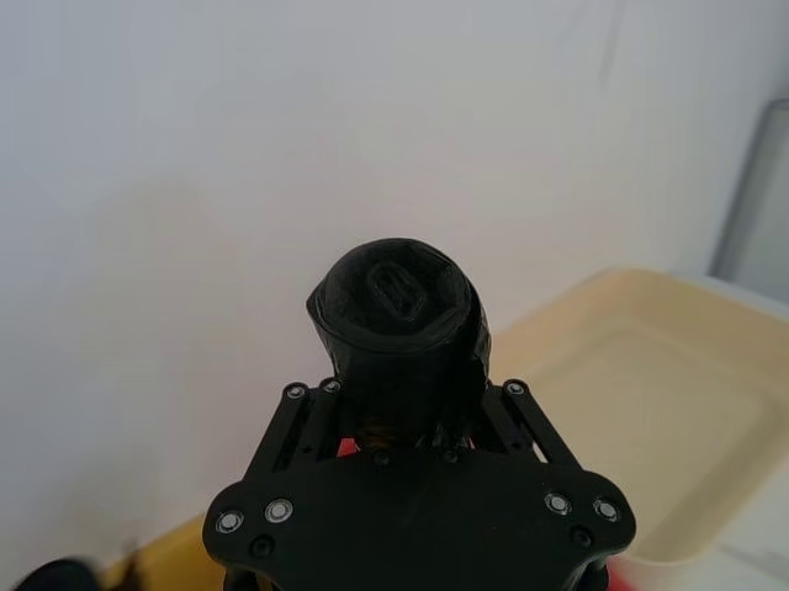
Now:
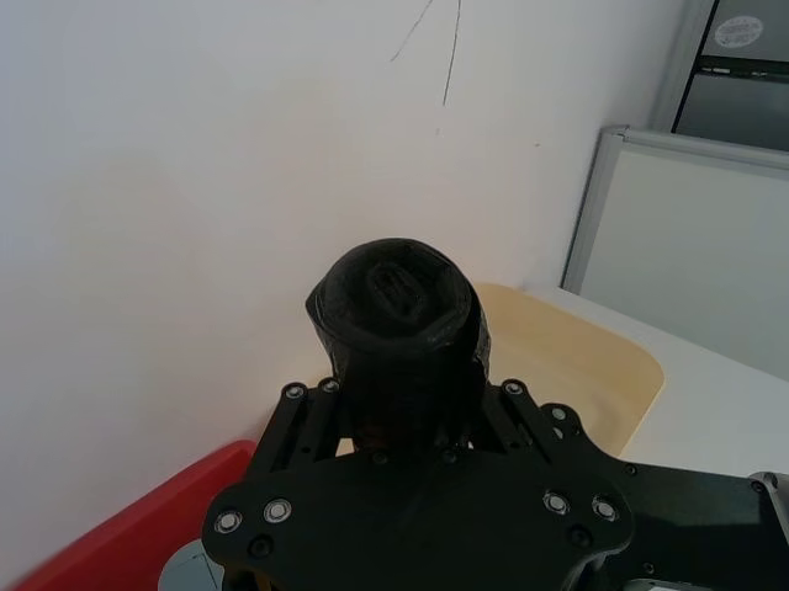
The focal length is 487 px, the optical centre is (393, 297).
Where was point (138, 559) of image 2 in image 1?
hidden
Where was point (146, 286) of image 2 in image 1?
hidden
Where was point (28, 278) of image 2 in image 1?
[322, 236]
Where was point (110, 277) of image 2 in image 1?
[372, 237]
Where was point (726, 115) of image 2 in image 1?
out of view
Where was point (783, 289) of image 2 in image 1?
out of view
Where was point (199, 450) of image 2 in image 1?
hidden
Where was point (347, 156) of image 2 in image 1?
[558, 129]
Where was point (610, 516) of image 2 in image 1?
on the gripper
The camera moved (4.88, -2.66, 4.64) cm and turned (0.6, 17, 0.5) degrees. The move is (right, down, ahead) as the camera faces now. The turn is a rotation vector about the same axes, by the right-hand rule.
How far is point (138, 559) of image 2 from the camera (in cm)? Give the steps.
Match in image 1: hidden, so can't triangulate
Depth by eye: about 34.4 cm
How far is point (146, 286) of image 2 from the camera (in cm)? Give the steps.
Match in image 1: hidden, so can't triangulate
Depth by eye: about 29.9 cm
